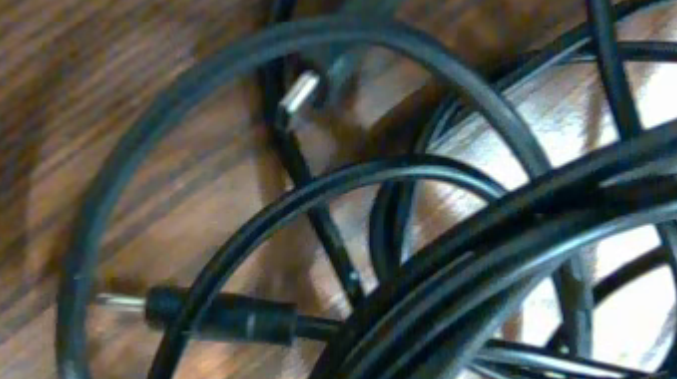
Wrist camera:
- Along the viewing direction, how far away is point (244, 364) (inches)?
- ~4.3in
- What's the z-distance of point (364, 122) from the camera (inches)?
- ~4.4in
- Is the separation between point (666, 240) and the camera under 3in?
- No
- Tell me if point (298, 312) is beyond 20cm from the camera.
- No
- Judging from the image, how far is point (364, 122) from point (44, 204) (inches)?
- ~2.1in
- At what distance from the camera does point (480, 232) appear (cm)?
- ~8.1cm
